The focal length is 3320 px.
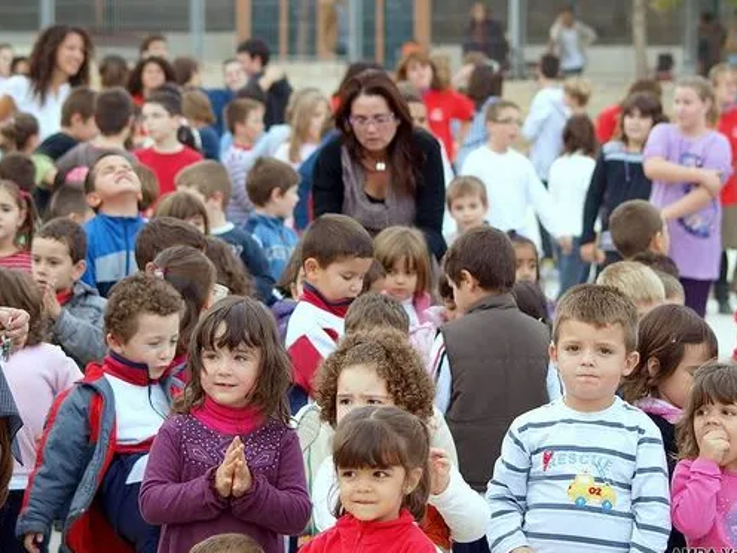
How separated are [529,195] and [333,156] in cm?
647

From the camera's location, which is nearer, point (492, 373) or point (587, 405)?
point (587, 405)

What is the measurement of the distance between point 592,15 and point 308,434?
46439mm

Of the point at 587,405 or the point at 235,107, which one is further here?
the point at 235,107

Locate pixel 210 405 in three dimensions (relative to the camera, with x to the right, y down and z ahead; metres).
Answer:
(-0.50, 0.40, 10.40)

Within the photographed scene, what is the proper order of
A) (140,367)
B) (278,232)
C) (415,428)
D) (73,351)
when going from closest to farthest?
(415,428) < (140,367) < (73,351) < (278,232)

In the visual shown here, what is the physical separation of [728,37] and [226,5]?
8692mm

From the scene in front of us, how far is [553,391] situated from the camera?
12.5 m

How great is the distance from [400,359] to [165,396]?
64.0 inches

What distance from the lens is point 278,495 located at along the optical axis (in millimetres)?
10110

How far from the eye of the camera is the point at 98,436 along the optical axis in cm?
1131

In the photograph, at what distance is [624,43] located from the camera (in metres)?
56.7

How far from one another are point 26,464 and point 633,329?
3223mm

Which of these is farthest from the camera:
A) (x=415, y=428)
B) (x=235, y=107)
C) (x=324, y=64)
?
(x=324, y=64)

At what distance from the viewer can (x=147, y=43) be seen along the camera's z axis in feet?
110

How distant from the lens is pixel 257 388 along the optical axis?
1035 cm

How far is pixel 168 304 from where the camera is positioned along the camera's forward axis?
1153 centimetres

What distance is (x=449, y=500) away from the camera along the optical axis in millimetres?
9999

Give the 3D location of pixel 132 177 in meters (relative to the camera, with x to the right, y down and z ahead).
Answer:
(-1.16, -0.49, 16.36)

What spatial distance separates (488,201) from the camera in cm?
2108

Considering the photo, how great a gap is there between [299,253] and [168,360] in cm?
223

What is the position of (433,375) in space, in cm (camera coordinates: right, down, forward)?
(24, 37, 1237)

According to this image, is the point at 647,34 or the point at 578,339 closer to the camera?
the point at 578,339
